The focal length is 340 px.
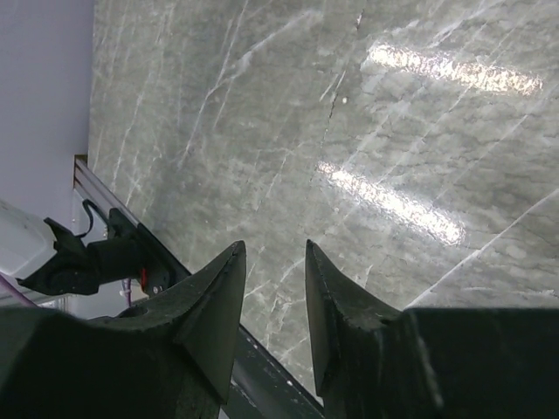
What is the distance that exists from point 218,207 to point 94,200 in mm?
374

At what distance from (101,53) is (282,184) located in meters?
0.435

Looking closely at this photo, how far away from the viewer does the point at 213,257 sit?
1.303ft

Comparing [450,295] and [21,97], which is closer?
[450,295]

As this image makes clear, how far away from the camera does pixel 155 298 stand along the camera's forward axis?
8.6 cm

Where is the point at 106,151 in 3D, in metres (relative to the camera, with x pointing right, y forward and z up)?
(-0.300, 0.571, 0.094)

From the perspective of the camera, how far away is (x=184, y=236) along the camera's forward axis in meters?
0.435

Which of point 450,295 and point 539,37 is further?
point 450,295

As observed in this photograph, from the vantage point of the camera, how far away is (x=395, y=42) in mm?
228

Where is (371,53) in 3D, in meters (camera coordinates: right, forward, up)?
(0.060, 0.240, 0.108)

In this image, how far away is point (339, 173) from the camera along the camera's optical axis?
269mm

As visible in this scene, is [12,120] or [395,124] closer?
[395,124]

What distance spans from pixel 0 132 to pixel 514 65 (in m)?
0.723

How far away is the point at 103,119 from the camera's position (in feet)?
1.859

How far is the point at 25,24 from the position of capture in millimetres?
533

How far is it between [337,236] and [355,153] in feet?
0.223

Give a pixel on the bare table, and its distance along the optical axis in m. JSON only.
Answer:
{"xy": [349, 131], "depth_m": 0.258}

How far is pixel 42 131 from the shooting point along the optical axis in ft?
2.016
